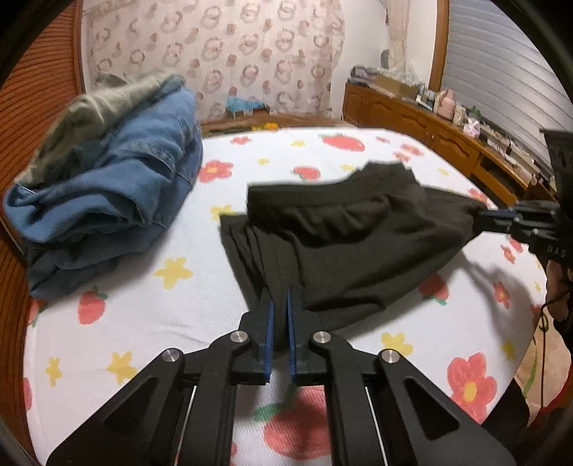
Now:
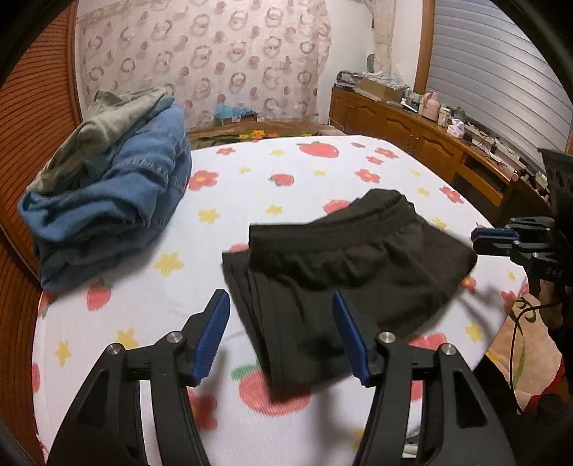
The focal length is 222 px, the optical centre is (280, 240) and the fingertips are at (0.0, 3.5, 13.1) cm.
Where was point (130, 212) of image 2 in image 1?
[126, 207]
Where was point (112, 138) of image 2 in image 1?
[108, 119]
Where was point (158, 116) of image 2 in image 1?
[166, 98]
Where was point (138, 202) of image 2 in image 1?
[135, 195]
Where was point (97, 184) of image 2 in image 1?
[88, 174]
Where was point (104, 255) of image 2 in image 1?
[97, 258]
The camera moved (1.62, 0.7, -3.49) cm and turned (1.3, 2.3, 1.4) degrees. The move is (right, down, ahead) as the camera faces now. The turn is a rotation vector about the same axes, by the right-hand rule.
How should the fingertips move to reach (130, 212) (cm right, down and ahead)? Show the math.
Same point in image 1: (126, 207)
Lens distortion: too large to triangulate
Estimated depth: about 15.2 cm
Right of the camera: about -12.4 cm
Down from the camera: about -2.3 cm
Offset = (right, down, depth) - fingertips = (-12.4, -2.3, 15.2) - (0.0, 3.5, 13.1) = (-12.4, -5.8, 2.1) cm
Between the fingers? no
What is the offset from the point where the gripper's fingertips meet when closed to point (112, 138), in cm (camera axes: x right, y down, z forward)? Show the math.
Same point in image 1: (108, 119)
Lens distortion: too large to triangulate
Estimated depth: about 14.4 cm
Right of the camera: about -15.6 cm
Down from the camera: about -9.5 cm
Offset = (right, down, depth) - fingertips = (-15.6, -9.5, 14.4) - (0.0, 3.5, 13.1) = (-15.6, -13.0, 1.3) cm
Between the fingers? no
